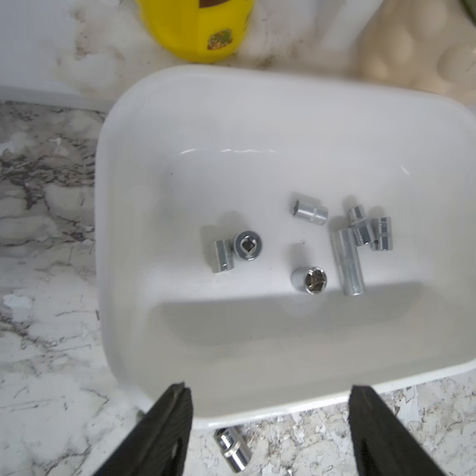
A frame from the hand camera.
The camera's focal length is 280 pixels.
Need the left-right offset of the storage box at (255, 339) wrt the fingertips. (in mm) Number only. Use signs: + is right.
-10
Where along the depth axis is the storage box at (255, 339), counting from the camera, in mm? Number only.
200
